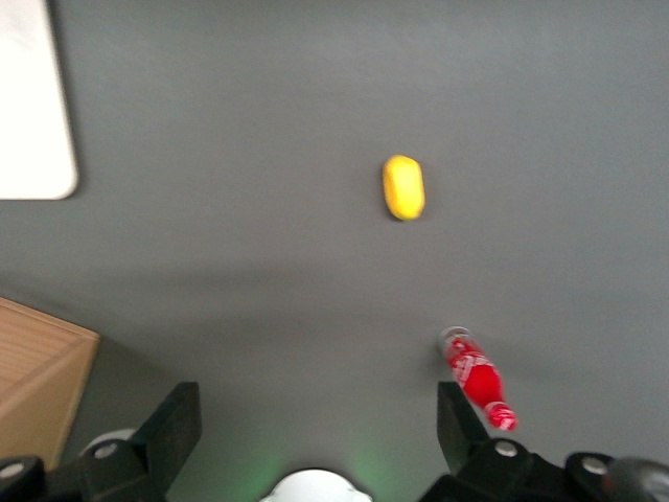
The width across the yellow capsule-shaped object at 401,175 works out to 4.7 cm.
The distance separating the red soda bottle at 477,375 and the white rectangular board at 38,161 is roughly 61.1 cm.
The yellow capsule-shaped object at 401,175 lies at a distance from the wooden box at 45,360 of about 49.1 cm.
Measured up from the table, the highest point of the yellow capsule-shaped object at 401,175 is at 4.3 cm.
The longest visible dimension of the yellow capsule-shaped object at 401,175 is 8.3 cm.
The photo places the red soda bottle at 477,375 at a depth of 47.5 cm.
